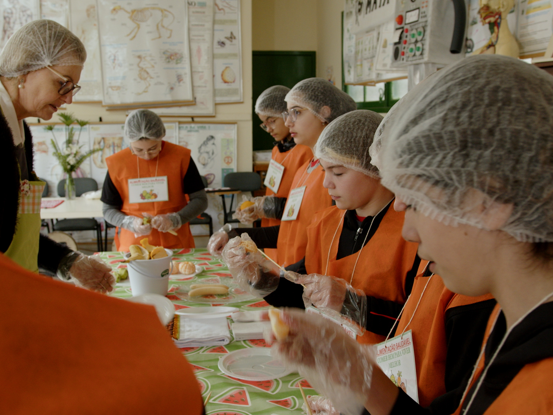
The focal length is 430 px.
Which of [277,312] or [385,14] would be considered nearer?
[277,312]

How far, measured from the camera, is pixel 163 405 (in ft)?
1.76

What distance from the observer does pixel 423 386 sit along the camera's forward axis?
48.0 inches

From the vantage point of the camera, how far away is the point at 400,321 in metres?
1.45

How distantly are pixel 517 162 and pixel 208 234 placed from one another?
5.90 metres

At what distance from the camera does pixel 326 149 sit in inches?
71.6

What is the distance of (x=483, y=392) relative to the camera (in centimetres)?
84

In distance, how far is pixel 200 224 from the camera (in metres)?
6.15

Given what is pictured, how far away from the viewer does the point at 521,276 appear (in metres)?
0.82

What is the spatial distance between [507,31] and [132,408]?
10.8 ft

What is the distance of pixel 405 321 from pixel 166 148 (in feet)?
8.87

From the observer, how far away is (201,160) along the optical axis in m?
6.38

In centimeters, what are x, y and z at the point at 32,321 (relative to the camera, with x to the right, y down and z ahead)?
(-27, 13, 47)

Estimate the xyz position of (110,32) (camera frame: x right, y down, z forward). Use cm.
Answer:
(-228, -241, 587)

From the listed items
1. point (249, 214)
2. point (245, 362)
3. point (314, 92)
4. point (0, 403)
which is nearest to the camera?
point (0, 403)

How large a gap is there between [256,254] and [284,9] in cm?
692

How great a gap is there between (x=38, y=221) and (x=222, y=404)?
1068 mm

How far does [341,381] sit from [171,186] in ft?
9.04

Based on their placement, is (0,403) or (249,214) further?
(249,214)

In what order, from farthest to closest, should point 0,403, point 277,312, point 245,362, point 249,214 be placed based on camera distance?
point 249,214
point 245,362
point 277,312
point 0,403

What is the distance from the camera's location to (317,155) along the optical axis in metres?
1.89

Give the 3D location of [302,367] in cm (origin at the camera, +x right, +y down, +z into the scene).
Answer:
(7, 41, 112)

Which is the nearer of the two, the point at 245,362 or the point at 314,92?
the point at 245,362
